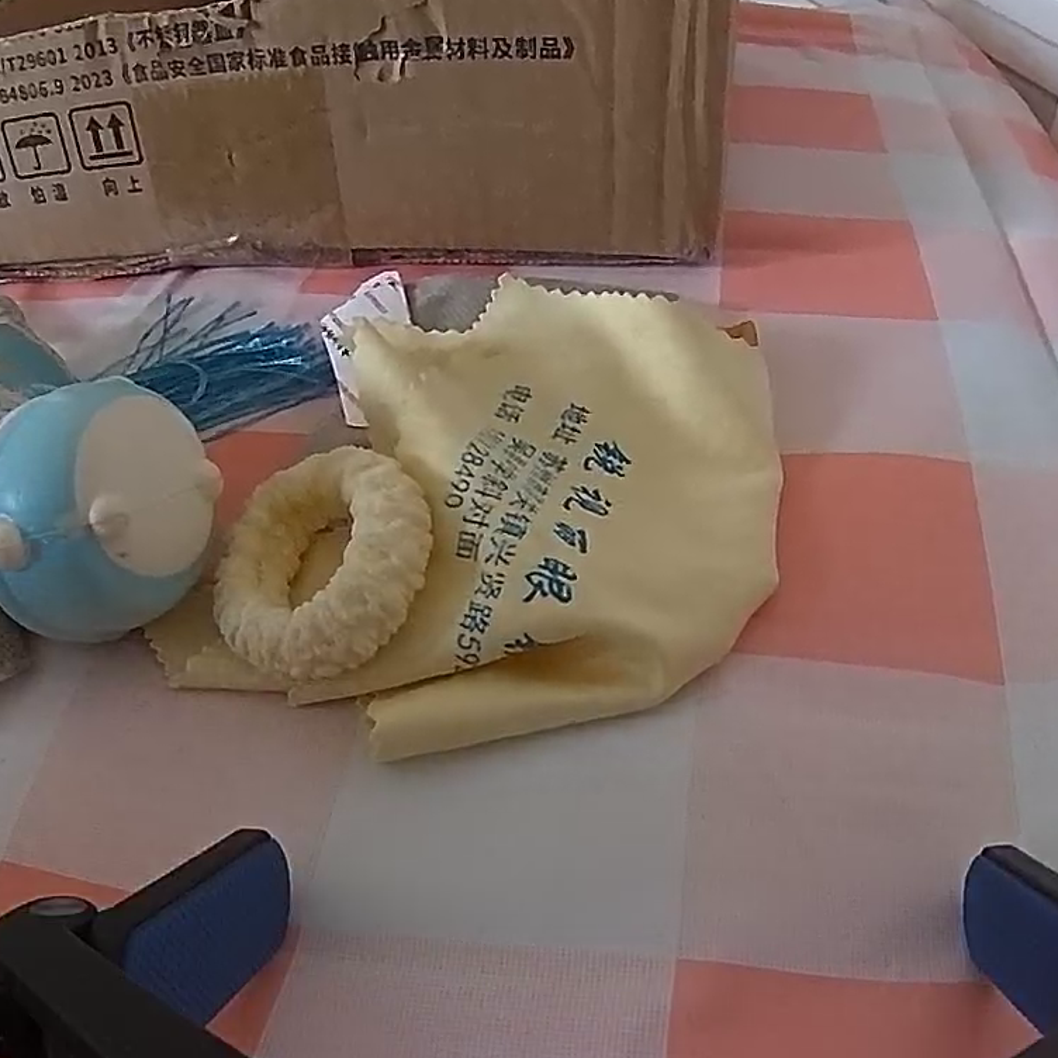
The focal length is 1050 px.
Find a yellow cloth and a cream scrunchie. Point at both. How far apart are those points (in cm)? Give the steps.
Yellow cloth: pixel (591, 445), depth ≈ 20.4 cm
Cream scrunchie: pixel (310, 640), depth ≈ 16.2 cm
Offset in the image plane ≈ 5.7 cm
Depth offset = 20.4 - 16.2 = 4.2 cm
Total distance = sqrt(offset in the image plane^2 + depth offset^2) = sqrt(5.7^2 + 4.2^2) = 7.1 cm
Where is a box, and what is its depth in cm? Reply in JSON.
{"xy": [490, 64], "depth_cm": 22.6}
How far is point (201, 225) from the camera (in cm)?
26.3
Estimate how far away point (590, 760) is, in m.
0.167
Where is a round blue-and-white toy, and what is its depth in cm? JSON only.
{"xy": [90, 495], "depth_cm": 15.4}
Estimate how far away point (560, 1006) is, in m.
0.138
